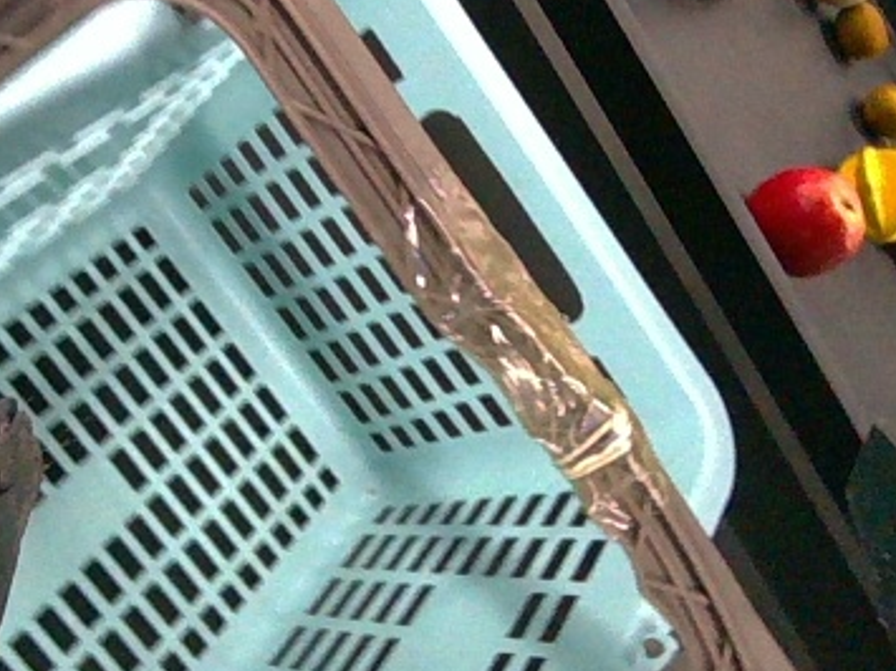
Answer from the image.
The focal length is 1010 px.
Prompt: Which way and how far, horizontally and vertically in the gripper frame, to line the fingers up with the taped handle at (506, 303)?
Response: 2.0 cm right; 2.7 cm down

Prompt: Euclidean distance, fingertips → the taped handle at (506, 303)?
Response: ~8.1 cm

